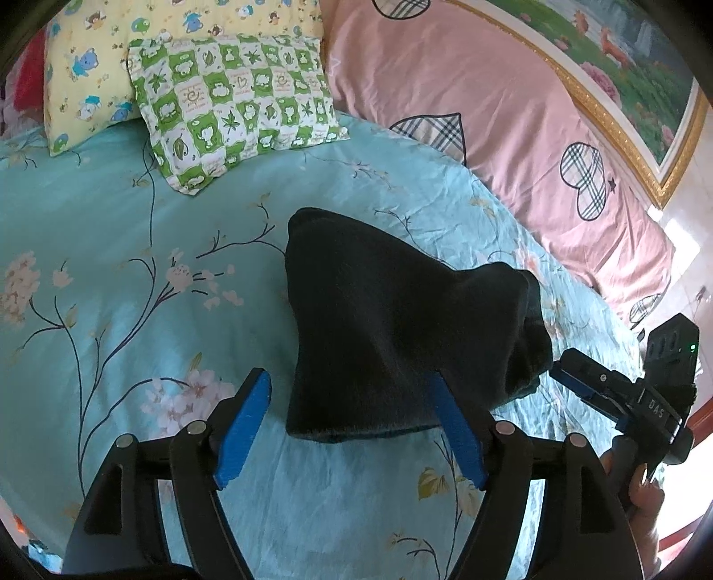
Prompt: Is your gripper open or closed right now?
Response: My gripper is open.

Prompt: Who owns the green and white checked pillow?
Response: Can't tell from the photo.

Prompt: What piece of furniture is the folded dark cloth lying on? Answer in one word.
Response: Bed

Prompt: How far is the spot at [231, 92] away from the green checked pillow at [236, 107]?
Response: 23 mm

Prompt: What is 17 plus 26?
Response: It's 43.

